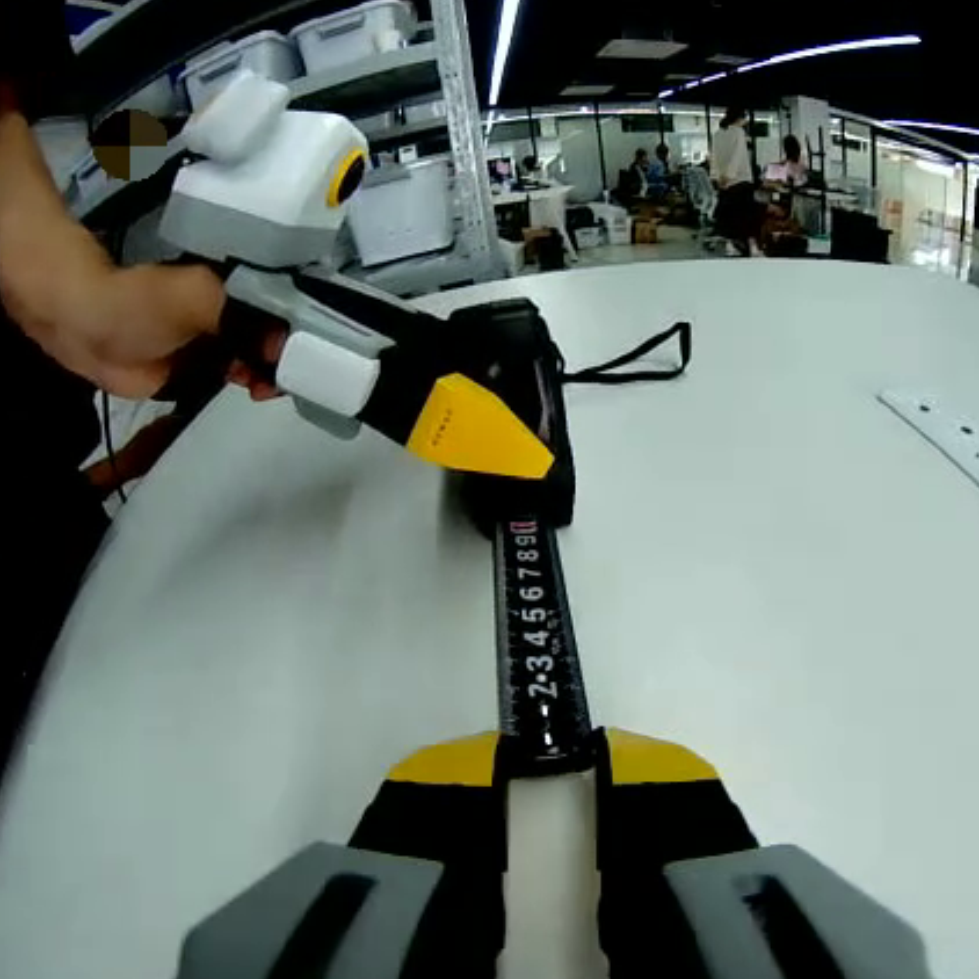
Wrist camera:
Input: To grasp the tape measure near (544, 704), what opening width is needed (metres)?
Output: 0.022 metres, roughly.
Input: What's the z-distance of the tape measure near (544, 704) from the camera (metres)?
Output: 0.123 metres, roughly.
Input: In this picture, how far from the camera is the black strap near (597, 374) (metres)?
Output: Maybe 0.312 metres.
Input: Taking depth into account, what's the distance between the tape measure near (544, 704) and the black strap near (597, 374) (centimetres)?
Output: Roughly 23.5 centimetres.
